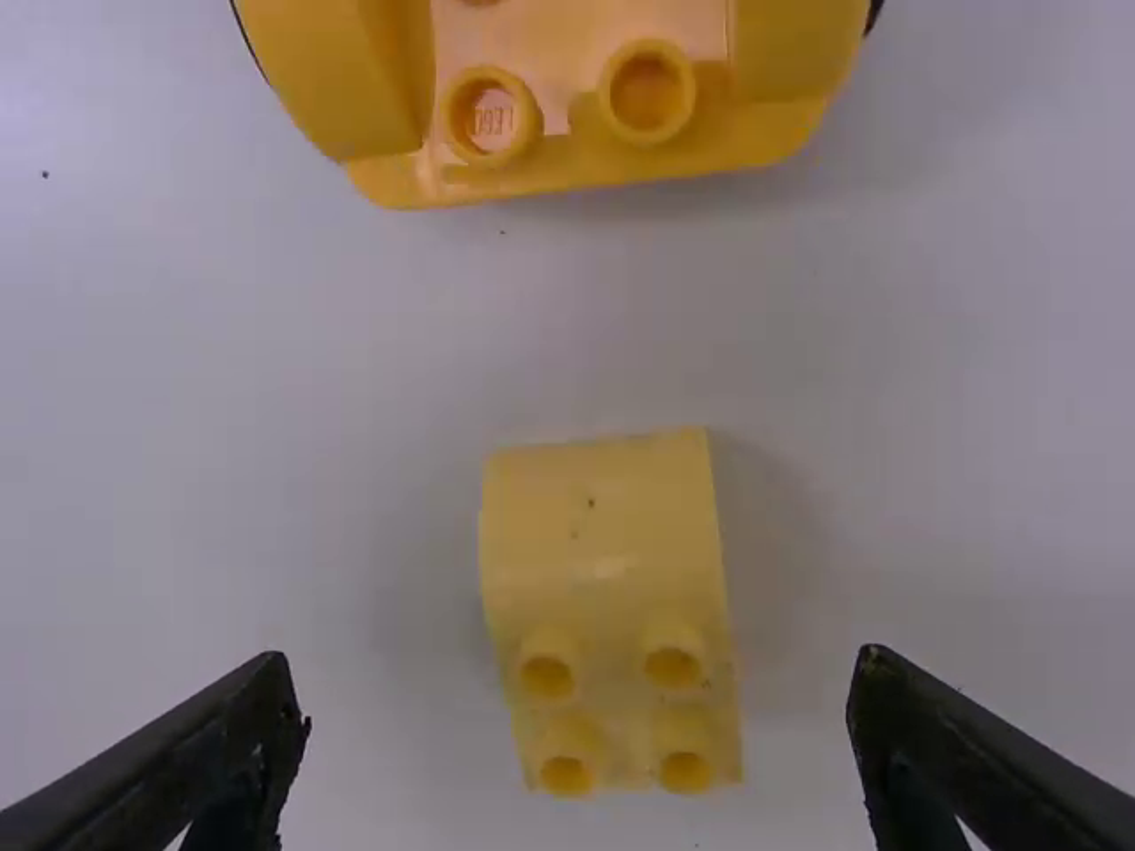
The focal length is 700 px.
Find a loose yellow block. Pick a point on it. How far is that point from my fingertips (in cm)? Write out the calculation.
Where the fingertips would meet: at (574, 688), depth: about 9.5 cm
Loose yellow block: at (605, 513), depth: about 8.4 cm
Ahead = object depth - fingertip depth = 8.4 - 9.5 = -1.1 cm
Right of the fingertips: about 0.4 cm
Down from the fingertips: about -2.5 cm
Distance = sqrt(ahead^2 + right^2 + down^2) = sqrt((-1.1)^2 + 0.4^2 + (-2.5)^2) = 2.8 cm
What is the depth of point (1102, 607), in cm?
10.1
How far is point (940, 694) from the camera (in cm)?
7.6
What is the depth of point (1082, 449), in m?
0.094
